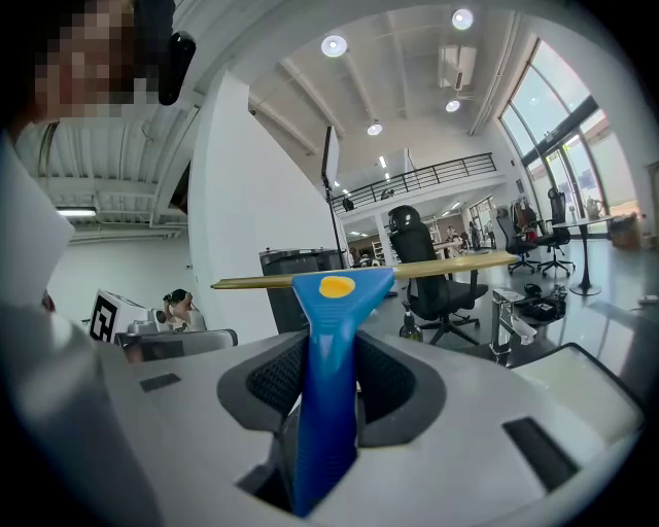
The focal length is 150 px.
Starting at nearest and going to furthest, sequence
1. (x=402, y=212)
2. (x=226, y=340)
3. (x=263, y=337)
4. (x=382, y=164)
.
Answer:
(x=226, y=340) → (x=263, y=337) → (x=402, y=212) → (x=382, y=164)

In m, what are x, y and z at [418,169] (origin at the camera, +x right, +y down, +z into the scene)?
(3.284, -3.435, 4.972)

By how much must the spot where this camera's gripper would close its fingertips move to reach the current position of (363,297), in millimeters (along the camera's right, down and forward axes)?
(30, -26, 1)

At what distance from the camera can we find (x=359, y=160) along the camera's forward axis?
6036 mm

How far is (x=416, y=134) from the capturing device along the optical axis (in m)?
4.65

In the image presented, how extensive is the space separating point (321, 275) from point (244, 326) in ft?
2.02

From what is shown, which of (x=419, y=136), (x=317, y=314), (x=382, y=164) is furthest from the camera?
(x=382, y=164)

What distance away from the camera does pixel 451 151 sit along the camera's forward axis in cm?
421.7

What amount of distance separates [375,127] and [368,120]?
40.14 inches

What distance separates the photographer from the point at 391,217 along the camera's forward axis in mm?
1099

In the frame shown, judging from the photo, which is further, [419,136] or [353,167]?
[353,167]

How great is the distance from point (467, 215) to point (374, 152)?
4.91 metres

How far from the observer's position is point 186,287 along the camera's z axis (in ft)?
9.37

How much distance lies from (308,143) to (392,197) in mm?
3935

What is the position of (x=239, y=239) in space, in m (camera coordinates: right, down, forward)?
(-0.410, -0.092, 0.632)

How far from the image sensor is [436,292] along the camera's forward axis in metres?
0.92

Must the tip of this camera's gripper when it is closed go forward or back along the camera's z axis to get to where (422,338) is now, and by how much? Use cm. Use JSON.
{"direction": "forward", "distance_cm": 23.4}

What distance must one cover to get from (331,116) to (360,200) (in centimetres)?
342.3

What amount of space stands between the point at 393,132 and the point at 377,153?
1.12 m

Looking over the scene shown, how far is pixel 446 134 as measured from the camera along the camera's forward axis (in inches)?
159.74

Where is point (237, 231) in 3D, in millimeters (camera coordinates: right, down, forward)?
(-420, -129, 627)

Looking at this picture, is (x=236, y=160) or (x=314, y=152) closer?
(x=236, y=160)

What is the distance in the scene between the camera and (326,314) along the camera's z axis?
0.331 feet

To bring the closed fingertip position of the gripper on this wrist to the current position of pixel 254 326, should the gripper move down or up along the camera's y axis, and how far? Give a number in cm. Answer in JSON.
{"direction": "down", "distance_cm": 23.8}

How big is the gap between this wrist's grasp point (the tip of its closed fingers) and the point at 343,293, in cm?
3.3

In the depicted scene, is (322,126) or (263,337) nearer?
(263,337)

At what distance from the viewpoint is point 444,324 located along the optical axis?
1.10 m
